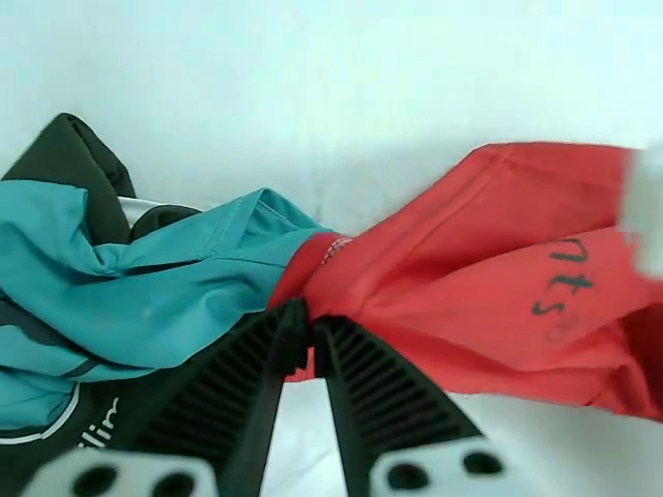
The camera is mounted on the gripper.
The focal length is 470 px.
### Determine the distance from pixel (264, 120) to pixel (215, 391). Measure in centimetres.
~20.0 centimetres.

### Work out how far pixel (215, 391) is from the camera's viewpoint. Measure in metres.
~0.095 metres.

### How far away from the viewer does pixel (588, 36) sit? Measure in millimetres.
~252 millimetres.

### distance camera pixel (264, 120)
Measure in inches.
~10.6 inches.

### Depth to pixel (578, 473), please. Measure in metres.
~0.249 metres.

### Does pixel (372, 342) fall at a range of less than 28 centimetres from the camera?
Yep.

